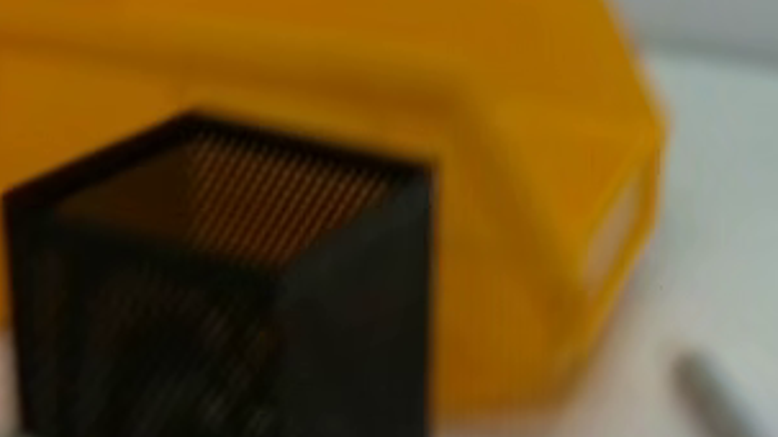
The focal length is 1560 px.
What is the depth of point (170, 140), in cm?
39.0
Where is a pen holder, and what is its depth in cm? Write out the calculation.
Location: (229, 420)
Edge pixels: (16, 401), (427, 407)
Span in pixels = sqrt((427 - 16)**2 + (407 - 401)**2) = 411 px
Actual span ~ 9.5 cm
Depth = focal length * actual span / span in pixels = 1560 * 9.5 / 411 = 36.1 cm
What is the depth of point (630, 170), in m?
0.507
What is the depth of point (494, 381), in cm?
46.0
